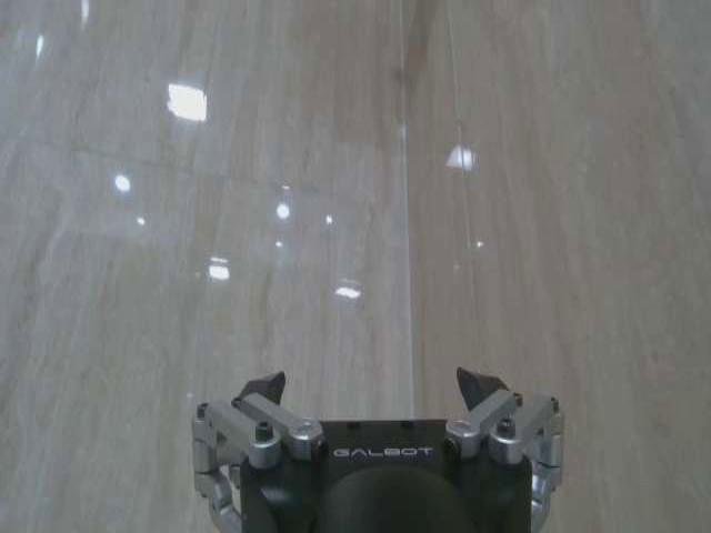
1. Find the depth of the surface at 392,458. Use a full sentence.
The photo places the surface at 392,458 at a depth of 11.7 centimeters.
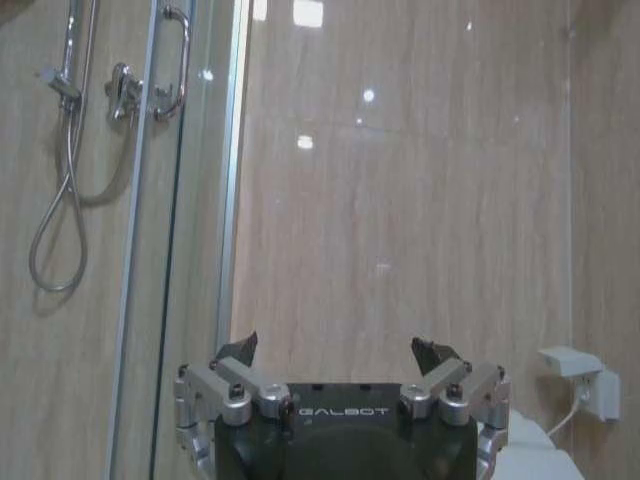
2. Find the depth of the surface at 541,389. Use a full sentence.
The photo places the surface at 541,389 at a depth of 94.2 centimeters.
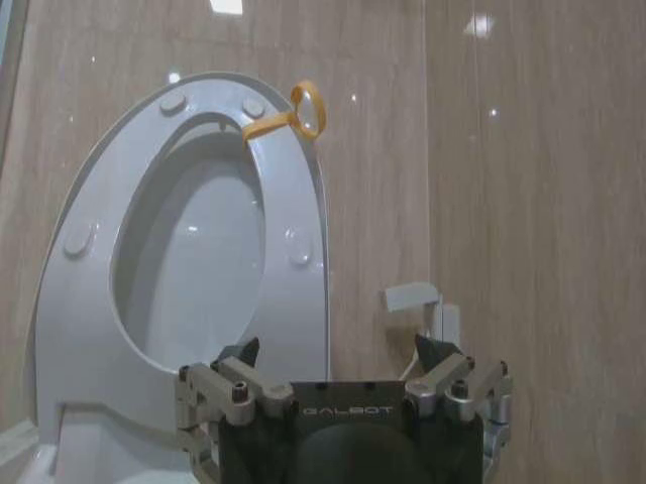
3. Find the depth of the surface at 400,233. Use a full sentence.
The photo places the surface at 400,233 at a depth of 82.5 centimeters.
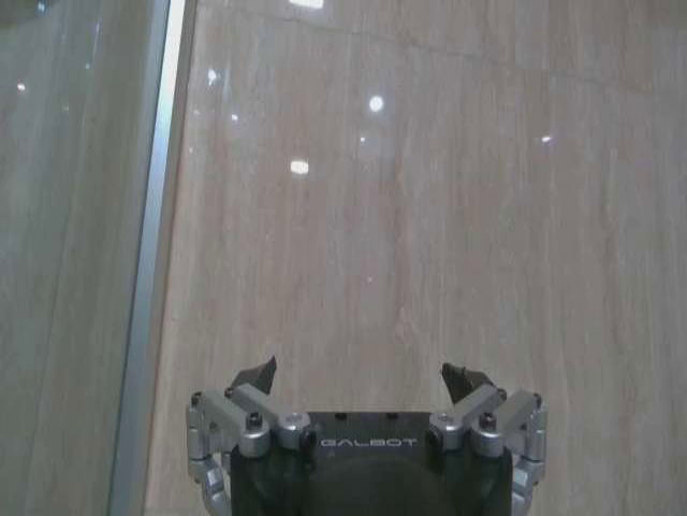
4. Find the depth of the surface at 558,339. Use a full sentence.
The photo places the surface at 558,339 at a depth of 58.4 centimeters.
